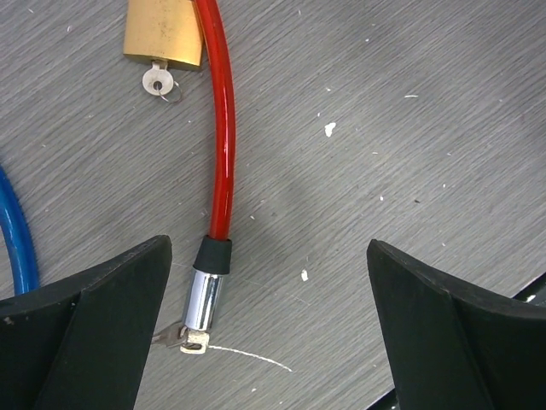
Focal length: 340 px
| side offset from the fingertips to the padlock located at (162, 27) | left by 0.07 meters |
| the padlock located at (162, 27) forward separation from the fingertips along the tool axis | 0.13 meters |
